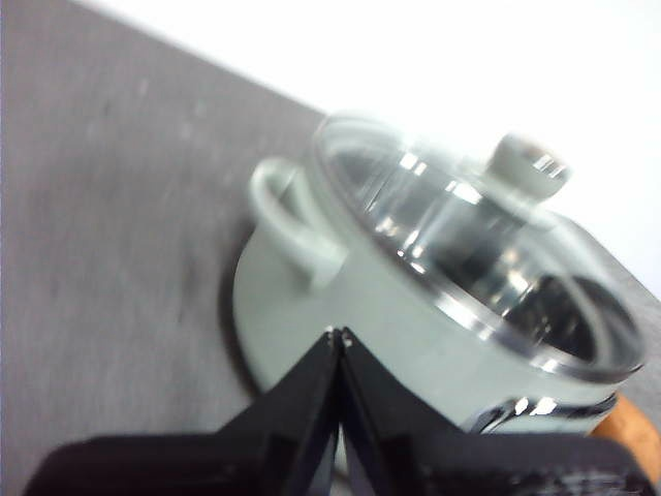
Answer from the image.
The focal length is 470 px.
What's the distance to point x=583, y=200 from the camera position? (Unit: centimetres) 104.7
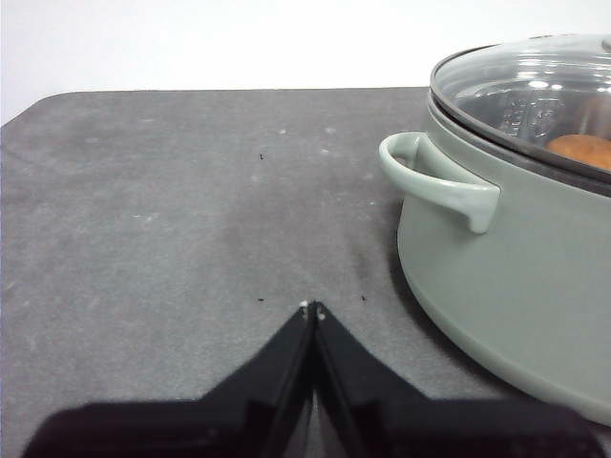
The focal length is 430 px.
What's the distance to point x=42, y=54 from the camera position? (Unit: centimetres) 67.6
